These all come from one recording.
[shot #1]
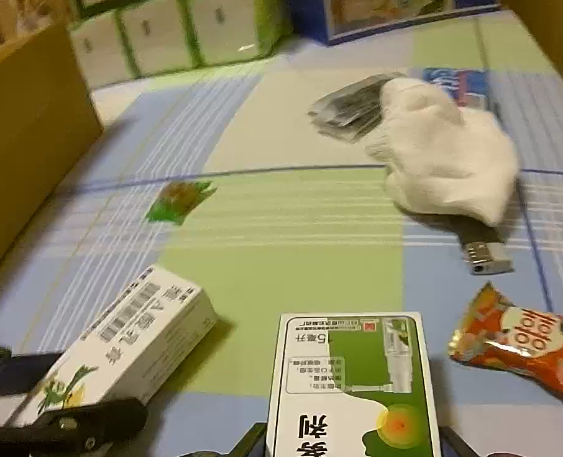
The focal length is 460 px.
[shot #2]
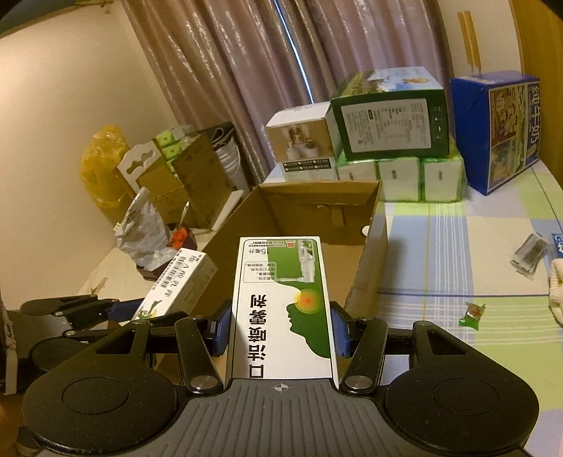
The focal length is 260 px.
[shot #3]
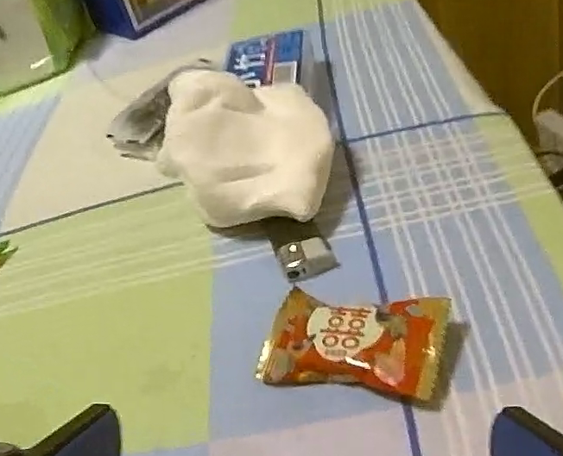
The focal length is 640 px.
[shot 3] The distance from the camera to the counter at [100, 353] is 286 mm.
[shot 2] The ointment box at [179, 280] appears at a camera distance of 227 mm.
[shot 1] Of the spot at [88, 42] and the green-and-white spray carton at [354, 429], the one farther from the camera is the spot at [88, 42].
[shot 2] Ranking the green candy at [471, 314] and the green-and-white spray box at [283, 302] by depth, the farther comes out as the green candy.
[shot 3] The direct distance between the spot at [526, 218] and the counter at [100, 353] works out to 205 mm.
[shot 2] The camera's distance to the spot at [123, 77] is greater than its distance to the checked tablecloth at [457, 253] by 989 mm.
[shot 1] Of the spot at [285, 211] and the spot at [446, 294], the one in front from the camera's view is the spot at [446, 294].
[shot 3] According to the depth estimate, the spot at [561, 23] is 805 mm from the camera.
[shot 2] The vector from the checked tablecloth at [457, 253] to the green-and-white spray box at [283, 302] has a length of 362 mm.
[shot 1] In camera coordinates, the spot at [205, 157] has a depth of 364 mm.
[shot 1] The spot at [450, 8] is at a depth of 530 mm.
